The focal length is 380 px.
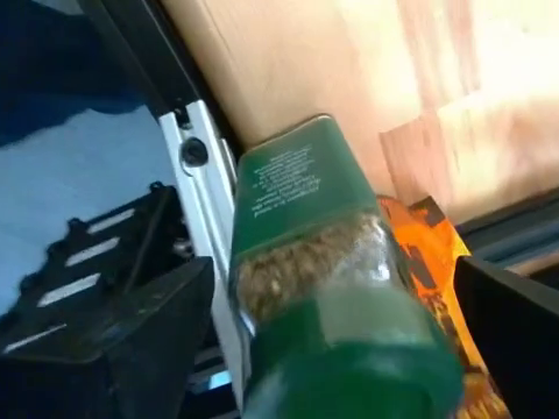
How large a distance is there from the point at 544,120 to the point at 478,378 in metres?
0.12

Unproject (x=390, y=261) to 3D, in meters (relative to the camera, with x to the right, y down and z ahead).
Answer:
(0.025, 0.011, 0.083)

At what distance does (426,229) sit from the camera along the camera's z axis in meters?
0.15

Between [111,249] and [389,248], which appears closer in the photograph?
[389,248]

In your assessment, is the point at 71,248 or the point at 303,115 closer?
the point at 303,115

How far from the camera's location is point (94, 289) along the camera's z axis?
0.856 ft

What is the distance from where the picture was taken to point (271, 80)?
14.7cm

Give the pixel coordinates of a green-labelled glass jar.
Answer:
[311,251]

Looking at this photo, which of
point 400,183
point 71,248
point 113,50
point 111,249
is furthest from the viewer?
point 71,248

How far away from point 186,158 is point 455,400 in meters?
0.12

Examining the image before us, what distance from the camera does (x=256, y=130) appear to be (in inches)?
6.20

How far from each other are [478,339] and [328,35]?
0.364 feet

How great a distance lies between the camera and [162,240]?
0.28 m

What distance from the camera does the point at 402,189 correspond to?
0.17 metres

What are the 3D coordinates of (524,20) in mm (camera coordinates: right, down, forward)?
(91, -70, 134)

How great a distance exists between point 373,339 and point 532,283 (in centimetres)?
4.2

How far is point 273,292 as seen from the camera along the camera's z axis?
83mm

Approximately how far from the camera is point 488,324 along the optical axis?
0.09 meters
